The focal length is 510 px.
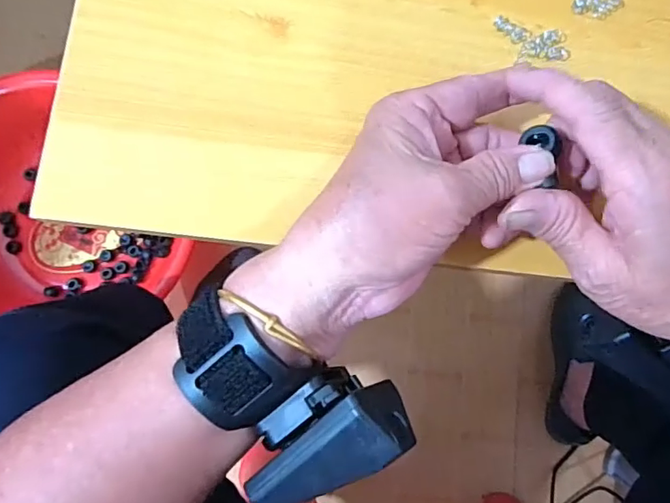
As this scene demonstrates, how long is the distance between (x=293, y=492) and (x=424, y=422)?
1.786 ft

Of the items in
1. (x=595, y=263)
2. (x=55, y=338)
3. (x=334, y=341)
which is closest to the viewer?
(x=595, y=263)

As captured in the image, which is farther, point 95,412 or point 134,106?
point 134,106

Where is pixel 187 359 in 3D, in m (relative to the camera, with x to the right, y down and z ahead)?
(-0.052, 0.039, 0.194)

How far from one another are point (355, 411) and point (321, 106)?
146 mm

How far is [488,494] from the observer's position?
26.91 inches

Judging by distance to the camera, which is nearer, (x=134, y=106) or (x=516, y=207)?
(x=516, y=207)

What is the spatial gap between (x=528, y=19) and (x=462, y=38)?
0.04 meters

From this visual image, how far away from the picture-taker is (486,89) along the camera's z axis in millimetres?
210

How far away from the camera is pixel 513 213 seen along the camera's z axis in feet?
0.62

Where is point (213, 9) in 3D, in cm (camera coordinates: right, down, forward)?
(-5.8, -11.9, 26.0)

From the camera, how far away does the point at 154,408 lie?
19.7 centimetres

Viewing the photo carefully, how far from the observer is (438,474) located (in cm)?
70.5

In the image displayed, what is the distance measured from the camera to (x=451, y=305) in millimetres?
725

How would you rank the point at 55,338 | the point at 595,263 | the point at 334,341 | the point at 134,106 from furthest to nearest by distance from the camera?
1. the point at 55,338
2. the point at 134,106
3. the point at 334,341
4. the point at 595,263

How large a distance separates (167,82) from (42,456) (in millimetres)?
165

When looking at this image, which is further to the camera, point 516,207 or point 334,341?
point 334,341

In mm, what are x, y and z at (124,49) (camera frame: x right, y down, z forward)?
(-97, -95, 256)

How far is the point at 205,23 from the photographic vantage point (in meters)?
0.26

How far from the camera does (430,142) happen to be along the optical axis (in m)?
0.20

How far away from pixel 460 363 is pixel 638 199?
22.71 inches

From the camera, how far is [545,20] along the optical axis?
0.849 feet

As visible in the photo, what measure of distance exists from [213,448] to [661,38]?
300 millimetres
